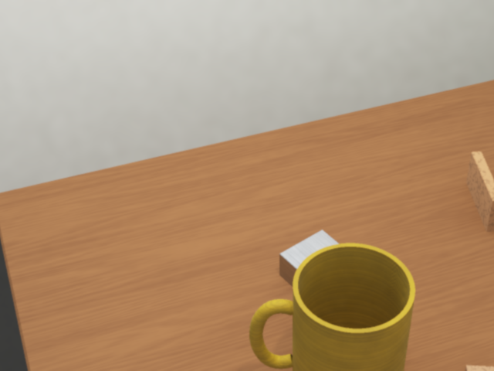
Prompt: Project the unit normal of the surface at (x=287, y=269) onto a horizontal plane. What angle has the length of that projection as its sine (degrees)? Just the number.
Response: 90

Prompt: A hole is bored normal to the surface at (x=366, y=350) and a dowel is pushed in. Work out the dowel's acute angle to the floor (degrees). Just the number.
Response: 0

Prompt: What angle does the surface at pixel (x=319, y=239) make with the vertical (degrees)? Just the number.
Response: 90

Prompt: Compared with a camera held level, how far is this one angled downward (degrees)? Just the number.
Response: 41

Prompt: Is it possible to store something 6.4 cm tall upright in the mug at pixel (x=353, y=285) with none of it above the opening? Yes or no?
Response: yes

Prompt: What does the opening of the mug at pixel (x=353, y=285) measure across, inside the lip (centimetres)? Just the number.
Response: 7.7

